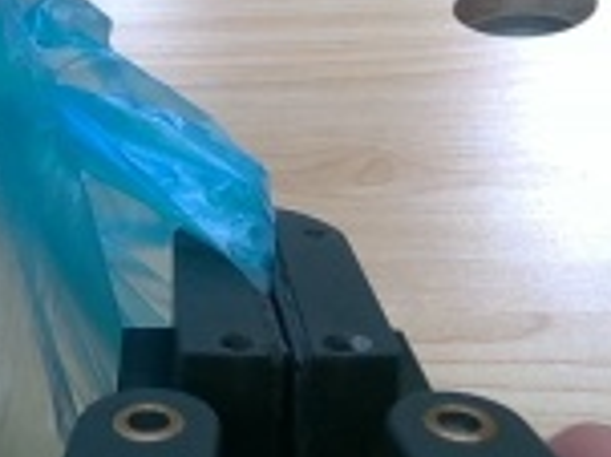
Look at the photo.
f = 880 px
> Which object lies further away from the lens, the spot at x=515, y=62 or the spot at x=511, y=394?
the spot at x=515, y=62
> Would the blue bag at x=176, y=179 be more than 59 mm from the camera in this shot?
yes
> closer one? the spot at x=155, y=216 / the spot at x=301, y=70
the spot at x=155, y=216
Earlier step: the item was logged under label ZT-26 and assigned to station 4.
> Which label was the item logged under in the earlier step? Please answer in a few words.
Label ZT-26
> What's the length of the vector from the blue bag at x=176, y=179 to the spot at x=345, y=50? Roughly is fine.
232 mm
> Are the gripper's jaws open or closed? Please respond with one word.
Closed
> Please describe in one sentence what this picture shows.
A black gripper holds a piece of translucent blue plastic between its jaws above a light wood-grain surface, with part of a brown round object visible at the top right.
